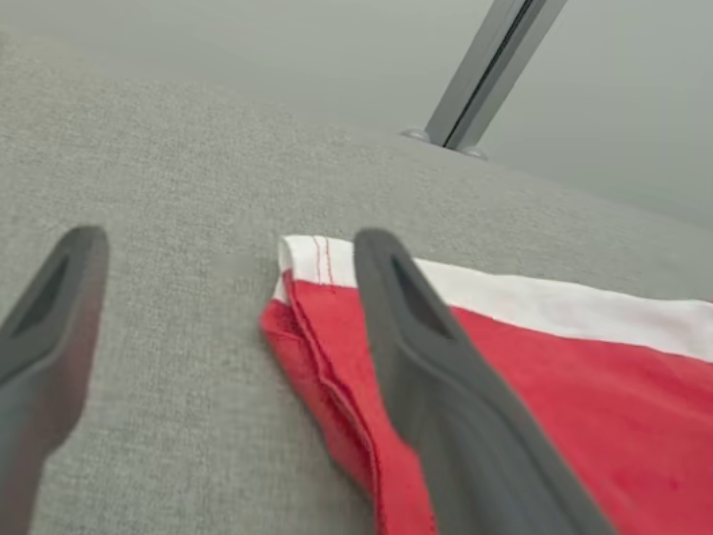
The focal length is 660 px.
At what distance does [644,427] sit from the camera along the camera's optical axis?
0.874 ft

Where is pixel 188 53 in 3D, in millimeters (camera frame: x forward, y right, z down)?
(660, -175, -224)

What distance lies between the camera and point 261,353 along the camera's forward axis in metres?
0.230

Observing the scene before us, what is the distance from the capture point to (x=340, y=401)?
0.708 feet

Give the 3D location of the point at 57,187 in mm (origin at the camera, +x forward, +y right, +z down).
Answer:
(251, -120, -32)

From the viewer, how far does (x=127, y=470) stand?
0.596 feet

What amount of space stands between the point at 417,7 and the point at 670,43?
0.260m

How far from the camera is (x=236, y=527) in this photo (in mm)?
184

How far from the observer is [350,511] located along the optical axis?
202mm

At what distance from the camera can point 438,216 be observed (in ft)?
1.146

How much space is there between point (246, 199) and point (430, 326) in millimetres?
218

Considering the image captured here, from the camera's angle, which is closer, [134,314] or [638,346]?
[134,314]

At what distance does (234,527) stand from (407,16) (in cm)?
57.9

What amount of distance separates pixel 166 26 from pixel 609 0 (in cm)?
44.0

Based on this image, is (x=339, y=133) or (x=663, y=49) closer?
(x=339, y=133)

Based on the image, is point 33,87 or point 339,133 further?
point 339,133

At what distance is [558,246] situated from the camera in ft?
1.224

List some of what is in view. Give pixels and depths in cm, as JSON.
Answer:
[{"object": "garment", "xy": [673, 438], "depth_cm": 26.7}]
